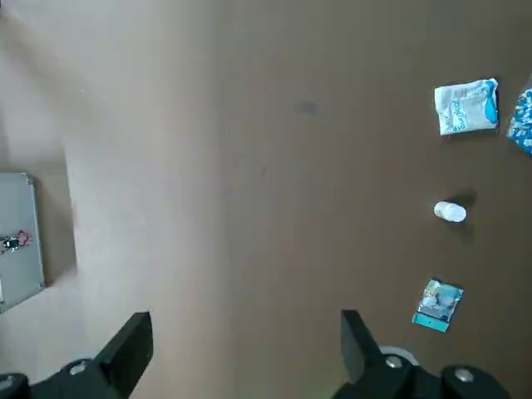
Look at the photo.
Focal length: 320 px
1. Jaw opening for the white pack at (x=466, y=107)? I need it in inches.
4.2 in
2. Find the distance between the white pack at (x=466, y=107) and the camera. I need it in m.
0.603 m
